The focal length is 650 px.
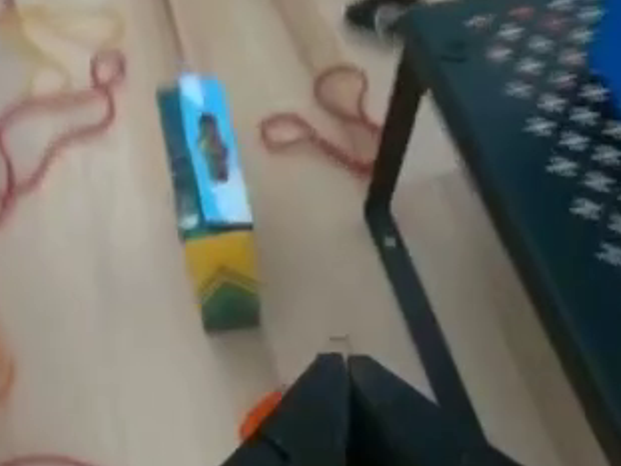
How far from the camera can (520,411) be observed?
30.2 cm

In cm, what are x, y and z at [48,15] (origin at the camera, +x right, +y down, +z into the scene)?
(-16.6, -13.7, 41.0)

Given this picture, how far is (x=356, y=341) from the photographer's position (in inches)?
12.43

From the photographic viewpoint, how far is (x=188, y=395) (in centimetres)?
29.9

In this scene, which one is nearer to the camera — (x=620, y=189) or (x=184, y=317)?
(x=620, y=189)

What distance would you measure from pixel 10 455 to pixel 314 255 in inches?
6.78

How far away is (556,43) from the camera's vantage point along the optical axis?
0.747 feet

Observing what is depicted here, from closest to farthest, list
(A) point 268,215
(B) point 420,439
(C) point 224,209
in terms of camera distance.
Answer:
(B) point 420,439 → (C) point 224,209 → (A) point 268,215

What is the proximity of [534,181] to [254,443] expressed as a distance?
0.154 m

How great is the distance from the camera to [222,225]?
22.8cm

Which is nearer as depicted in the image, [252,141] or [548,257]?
[548,257]

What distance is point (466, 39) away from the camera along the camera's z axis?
227 mm

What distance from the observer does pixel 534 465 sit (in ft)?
0.952

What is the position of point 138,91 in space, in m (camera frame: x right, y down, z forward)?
(-0.102, -0.083, 0.384)

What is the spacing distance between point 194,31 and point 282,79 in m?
0.067

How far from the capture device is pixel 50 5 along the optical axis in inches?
16.31

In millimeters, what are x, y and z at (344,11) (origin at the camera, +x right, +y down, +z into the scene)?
(21, -141, 421)

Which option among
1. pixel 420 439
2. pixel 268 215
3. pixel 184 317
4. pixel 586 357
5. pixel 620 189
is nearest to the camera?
pixel 420 439

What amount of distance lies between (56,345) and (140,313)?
0.043m

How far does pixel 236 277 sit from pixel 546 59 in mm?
139

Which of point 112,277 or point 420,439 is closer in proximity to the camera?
point 420,439

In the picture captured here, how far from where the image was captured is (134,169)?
35.8cm

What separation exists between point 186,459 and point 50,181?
0.170m
